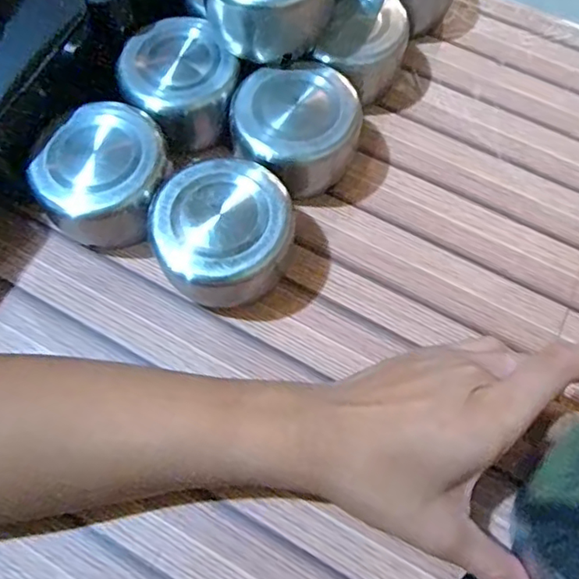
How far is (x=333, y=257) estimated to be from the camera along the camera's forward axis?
364 mm

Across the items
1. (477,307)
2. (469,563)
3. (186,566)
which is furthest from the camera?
(477,307)

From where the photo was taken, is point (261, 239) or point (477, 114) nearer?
point (261, 239)

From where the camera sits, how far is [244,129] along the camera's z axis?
35.4 centimetres

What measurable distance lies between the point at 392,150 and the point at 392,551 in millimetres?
251

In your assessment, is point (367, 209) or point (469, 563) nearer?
point (469, 563)

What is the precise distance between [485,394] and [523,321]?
0.10m

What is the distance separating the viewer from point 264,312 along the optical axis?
35.3 cm

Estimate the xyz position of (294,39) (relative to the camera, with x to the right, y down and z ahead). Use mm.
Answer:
(3, -159, 350)

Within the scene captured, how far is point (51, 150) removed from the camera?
1.091 feet

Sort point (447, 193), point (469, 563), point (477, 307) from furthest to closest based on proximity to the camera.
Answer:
1. point (447, 193)
2. point (477, 307)
3. point (469, 563)

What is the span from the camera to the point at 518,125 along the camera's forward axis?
16.00 inches

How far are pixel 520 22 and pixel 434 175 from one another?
0.561ft

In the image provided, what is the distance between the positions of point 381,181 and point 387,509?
0.21 m

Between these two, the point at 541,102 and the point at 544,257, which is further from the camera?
the point at 541,102

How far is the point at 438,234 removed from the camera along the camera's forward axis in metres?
0.37

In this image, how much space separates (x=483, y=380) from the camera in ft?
0.88

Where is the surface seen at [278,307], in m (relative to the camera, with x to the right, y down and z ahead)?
(-0.007, 0.009, 0.353)

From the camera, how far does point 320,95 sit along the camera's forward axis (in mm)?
344

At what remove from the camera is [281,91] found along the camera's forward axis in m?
0.35

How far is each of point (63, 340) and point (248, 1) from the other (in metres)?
0.23

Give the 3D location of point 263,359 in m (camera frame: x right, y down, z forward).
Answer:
(-0.015, 0.040, 0.345)

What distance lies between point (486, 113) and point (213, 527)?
12.95 inches
